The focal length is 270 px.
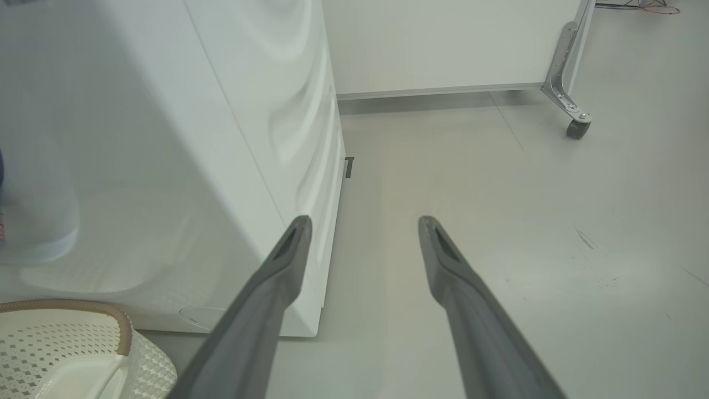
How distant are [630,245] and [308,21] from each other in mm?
616

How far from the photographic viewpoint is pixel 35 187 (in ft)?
0.66

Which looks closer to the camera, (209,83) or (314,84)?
(209,83)

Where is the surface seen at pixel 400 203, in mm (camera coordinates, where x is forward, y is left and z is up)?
(580, -109, 40)

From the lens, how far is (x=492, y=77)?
729 millimetres

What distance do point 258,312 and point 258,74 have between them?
21.2 centimetres

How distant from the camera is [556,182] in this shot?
561mm

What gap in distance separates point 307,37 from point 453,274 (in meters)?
0.40

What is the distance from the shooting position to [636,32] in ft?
3.90

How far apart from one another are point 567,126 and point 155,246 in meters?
0.92

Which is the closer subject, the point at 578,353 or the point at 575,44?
the point at 578,353

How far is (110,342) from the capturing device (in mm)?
293

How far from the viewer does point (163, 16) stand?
123 mm

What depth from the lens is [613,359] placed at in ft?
1.07

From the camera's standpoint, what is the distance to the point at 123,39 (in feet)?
0.35

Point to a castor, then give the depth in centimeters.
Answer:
[576,128], 64.3 centimeters

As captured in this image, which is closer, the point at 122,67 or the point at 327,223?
the point at 122,67

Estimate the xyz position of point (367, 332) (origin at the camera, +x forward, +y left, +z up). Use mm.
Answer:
(398, -28, -159)
